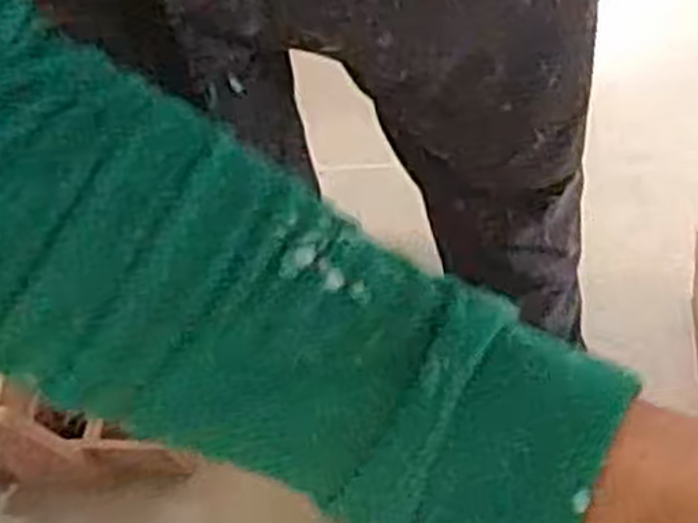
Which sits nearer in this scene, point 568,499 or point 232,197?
point 568,499

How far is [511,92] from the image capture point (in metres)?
0.74

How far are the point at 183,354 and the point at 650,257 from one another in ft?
4.43

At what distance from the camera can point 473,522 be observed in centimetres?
24.3

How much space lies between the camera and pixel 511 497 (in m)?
0.24

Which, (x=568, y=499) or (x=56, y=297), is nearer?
(x=568, y=499)

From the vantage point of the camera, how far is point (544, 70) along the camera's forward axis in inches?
28.64

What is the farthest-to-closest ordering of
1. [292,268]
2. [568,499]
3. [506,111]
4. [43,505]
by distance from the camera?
[43,505], [506,111], [292,268], [568,499]

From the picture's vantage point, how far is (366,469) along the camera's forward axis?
255mm

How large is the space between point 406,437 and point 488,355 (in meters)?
0.03

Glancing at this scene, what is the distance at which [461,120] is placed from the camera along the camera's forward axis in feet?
2.51

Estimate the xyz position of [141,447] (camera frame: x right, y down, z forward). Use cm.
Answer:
(-23.1, 21.9, 125.1)

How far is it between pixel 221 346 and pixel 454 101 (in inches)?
20.33

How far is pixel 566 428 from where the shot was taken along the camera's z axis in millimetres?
242

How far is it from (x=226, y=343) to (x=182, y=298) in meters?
0.02

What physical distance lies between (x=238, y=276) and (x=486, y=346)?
0.07 meters

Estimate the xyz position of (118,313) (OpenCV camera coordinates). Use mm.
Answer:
(-56, 14, 276)

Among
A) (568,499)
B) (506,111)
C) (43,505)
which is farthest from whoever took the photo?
(43,505)

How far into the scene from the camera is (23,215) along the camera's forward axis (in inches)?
10.97

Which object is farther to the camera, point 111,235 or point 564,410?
point 111,235

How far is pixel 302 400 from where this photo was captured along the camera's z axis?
0.868ft

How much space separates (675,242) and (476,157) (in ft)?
2.79

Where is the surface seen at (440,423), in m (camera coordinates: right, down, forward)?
(0.023, 0.040, 0.249)
